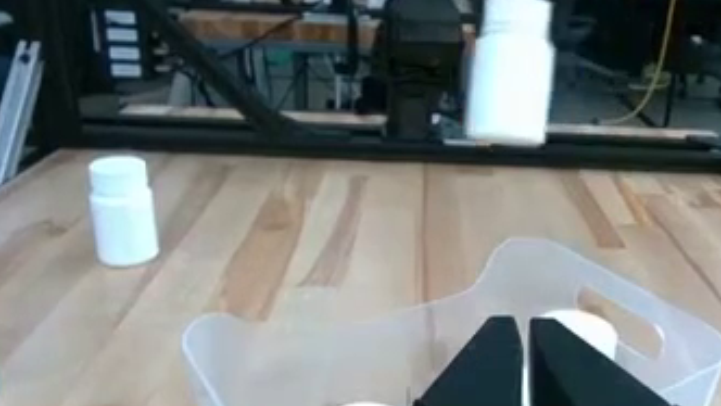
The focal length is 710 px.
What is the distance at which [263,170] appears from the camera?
731 mm

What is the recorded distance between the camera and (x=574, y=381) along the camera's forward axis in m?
0.079

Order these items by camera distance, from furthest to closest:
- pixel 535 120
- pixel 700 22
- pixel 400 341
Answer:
pixel 700 22 > pixel 400 341 > pixel 535 120

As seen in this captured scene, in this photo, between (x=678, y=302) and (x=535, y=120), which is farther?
(x=678, y=302)

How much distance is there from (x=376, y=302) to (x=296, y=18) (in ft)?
4.515

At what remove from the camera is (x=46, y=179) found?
70.8 cm

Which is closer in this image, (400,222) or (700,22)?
(400,222)

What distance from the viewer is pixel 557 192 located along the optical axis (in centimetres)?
67.8

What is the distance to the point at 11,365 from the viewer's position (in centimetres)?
41.8

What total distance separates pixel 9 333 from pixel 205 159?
13.17 inches

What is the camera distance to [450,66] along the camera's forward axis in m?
0.721

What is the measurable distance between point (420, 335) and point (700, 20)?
4071 mm

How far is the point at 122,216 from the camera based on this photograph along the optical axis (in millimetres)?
521

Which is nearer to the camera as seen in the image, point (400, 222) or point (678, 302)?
point (678, 302)

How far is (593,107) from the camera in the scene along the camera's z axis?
3762mm

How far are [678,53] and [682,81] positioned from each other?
405 mm

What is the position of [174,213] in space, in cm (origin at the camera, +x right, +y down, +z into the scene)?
(-15.2, 1.0, 62.7)

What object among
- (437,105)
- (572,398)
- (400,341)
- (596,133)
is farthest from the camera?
(596,133)

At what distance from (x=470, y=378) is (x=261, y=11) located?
1.816 metres

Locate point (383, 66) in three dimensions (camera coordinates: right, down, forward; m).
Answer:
(0.026, -0.138, 0.735)

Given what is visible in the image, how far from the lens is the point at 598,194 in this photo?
67.3cm

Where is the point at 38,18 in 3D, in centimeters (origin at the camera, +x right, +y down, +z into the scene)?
(-30.6, -17.7, 74.6)

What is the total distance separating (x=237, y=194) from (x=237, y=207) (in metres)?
0.036
